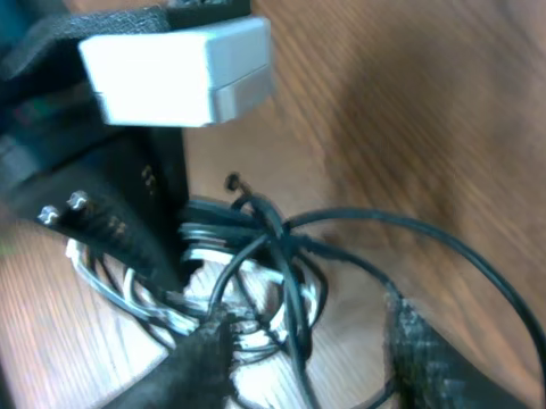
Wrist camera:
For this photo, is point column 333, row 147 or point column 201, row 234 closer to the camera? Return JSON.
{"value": "point column 201, row 234"}
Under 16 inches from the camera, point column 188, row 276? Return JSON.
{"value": true}
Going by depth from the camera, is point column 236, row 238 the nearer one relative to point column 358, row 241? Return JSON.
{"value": true}
